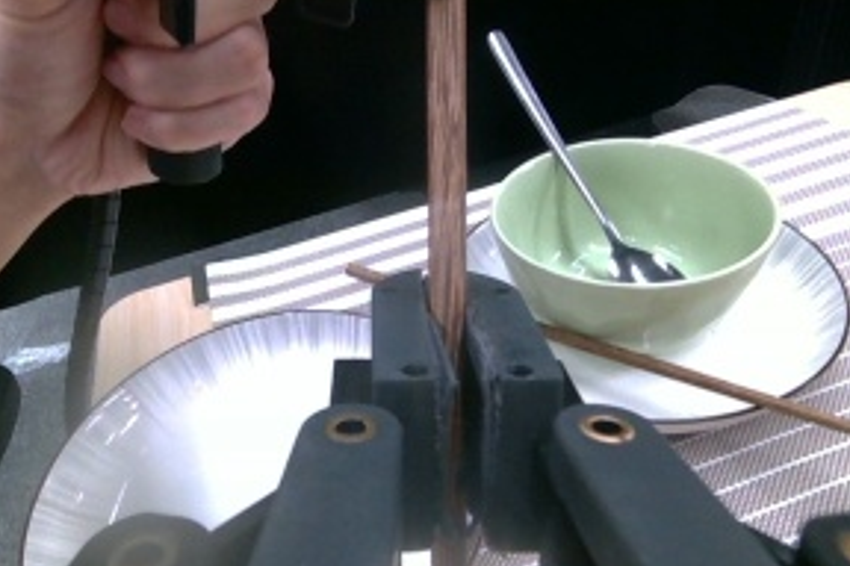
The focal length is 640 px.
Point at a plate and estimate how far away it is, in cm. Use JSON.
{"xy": [771, 343], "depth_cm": 29.9}
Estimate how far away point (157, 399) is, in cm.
30.0
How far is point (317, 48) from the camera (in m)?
1.18
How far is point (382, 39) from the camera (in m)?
1.21
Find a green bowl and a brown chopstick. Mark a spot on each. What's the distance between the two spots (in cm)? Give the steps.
Green bowl: pixel (689, 204), depth ≈ 31.8 cm
Brown chopstick: pixel (585, 343), depth ≈ 27.4 cm
Gap in the image plane ≈ 9.2 cm
Depth gap = 31.8 - 27.4 = 4.4 cm
Distance = √(gap in the image plane² + depth gap²) = √(9.2² + 4.4²) = 10.2 cm
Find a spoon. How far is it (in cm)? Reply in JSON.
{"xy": [638, 266], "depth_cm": 30.7}
